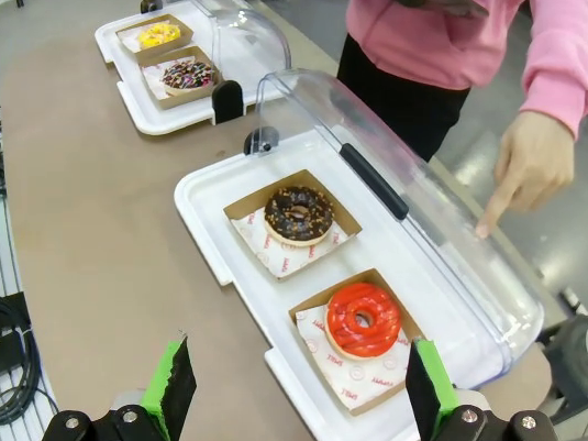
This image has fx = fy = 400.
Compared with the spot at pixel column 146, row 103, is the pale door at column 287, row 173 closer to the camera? No pale door in this image
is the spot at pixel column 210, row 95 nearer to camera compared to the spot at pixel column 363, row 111 No
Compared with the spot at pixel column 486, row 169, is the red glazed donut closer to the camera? Yes
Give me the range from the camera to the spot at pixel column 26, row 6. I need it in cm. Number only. 253.8
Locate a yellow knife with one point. Not found
